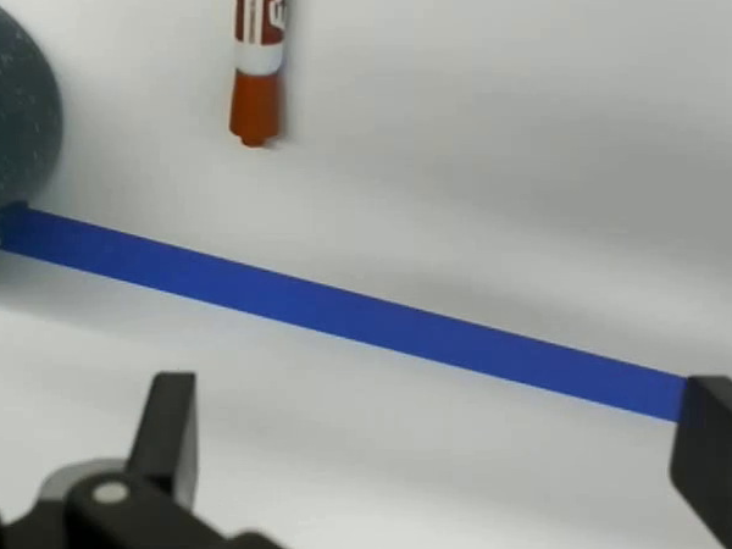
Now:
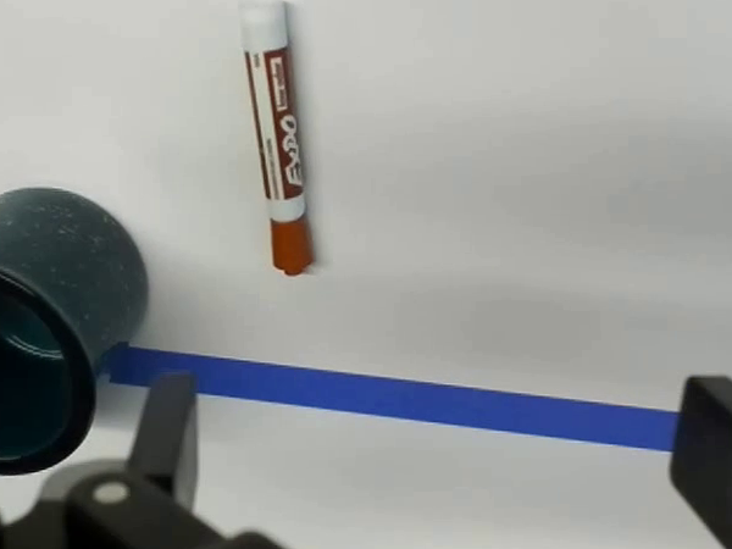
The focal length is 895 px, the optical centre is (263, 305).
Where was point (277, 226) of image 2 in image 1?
[243, 79]
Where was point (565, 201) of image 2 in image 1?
[600, 105]
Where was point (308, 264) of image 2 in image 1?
[271, 135]
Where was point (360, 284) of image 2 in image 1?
[330, 171]
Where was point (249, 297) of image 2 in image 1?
[190, 162]
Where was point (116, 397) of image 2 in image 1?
[5, 267]
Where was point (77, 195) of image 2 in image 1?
out of view
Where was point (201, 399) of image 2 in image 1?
[110, 283]
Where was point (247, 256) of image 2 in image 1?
[195, 110]
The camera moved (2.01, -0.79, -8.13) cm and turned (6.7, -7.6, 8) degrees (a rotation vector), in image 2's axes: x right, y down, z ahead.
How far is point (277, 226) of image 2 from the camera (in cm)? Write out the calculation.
Match in image 1: (243, 79)
Lens distortion: small
Corrected for the turn = (243, 79) rotated by (-6.7, 7.6, -8) degrees = (337, 183)
Disparity in x = 337 - 277 = 60 px
Pixels from centre = 337 - 263 = 74 px
Depth = (focal length * move right - pixels from centre * move ahead) / disparity = (895 * 2.01 - 74 * (-8.13)) / 60 = (1798.95 - (-601.62)) / 60 = 2400.57 / 60 = 40.0 cm
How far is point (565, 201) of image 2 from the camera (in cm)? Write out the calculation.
Match in image 1: (600, 105)
Lens distortion: small
Corrected for the turn = (600, 105) rotated by (-6.7, 7.6, -8) degrees = (708, 149)
Disparity in x = 708 - 565 = 143 px
Pixels from centre = 708 - 263 = 445 px
Depth = (focal length * move right - pixels from centre * move ahead) / disparity = (895 * 2.01 - 445 * (-8.13)) / 143 = (1798.95 - (-3617.85)) / 143 = 5416.8 / 143 = 37.9 cm
